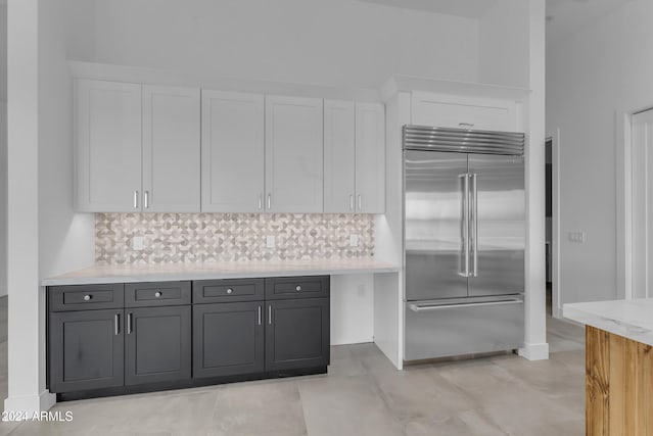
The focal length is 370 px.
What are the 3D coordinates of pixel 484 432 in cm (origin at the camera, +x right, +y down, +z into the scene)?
(93, 126, 218)

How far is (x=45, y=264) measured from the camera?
248 centimetres

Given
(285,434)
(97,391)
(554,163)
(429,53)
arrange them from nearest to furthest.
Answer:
(285,434)
(97,391)
(429,53)
(554,163)

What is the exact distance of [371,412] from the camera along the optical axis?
2.43 metres

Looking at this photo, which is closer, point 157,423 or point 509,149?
point 157,423

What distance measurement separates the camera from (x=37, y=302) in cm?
240

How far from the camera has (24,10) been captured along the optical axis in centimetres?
235

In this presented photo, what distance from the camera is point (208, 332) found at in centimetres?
274

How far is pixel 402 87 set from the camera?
3.10 meters

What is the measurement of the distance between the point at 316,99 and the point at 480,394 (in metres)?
2.67

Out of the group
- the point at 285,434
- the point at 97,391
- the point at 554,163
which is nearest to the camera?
the point at 285,434

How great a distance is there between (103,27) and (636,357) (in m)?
4.17

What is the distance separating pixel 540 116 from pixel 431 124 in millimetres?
1078

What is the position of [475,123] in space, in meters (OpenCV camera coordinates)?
(1.33, -0.85, 3.31)

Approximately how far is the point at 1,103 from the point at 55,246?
5455 mm

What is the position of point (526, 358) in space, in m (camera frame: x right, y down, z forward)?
(1.80, 1.27, 3.34)

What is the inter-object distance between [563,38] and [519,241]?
3033mm

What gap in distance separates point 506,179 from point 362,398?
7.28 feet

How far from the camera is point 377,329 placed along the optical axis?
3.66 m

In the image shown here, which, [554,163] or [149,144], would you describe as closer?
[149,144]

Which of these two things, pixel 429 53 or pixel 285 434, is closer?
pixel 285 434

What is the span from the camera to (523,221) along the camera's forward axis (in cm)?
336

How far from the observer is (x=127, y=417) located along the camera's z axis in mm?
2363
